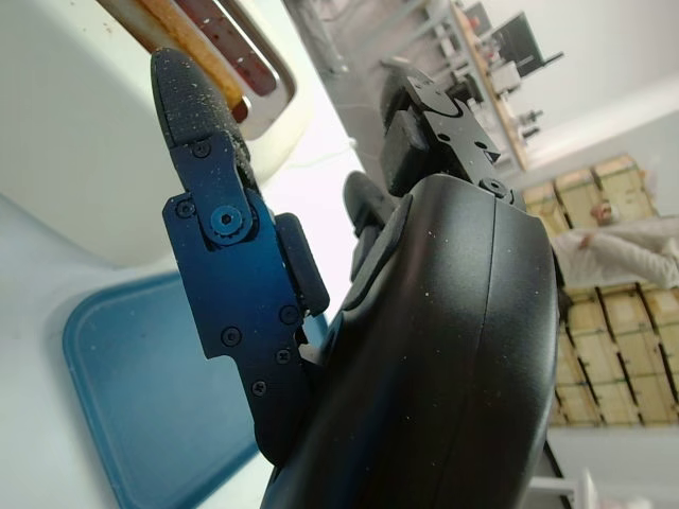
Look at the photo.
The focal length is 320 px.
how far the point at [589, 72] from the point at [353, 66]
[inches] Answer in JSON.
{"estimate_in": 71.4}

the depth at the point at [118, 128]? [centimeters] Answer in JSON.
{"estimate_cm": 14.2}

